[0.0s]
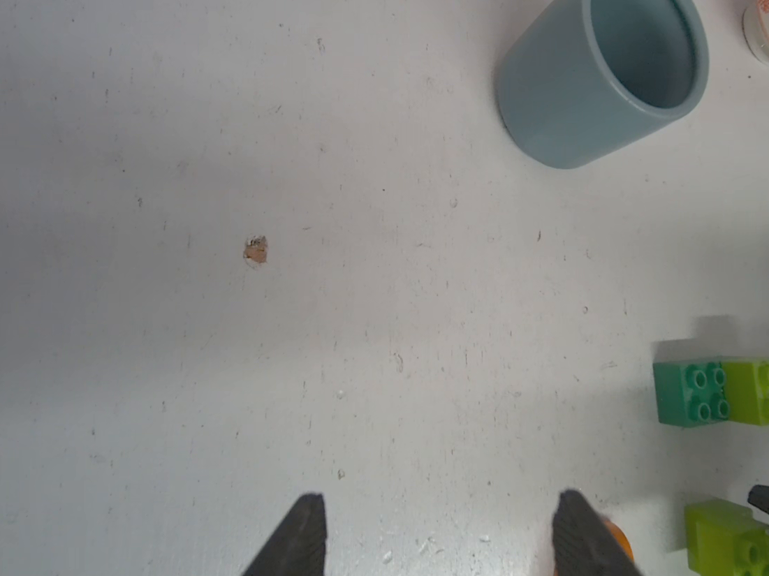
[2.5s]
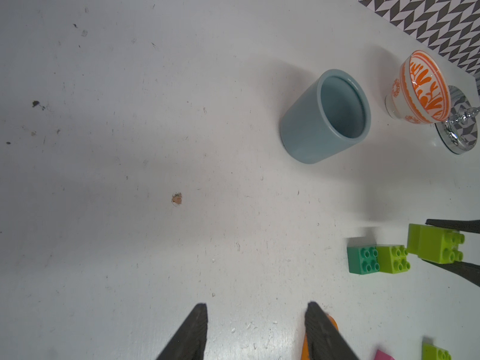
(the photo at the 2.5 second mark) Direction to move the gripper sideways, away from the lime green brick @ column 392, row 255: left.
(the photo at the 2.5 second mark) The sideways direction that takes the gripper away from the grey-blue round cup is left.
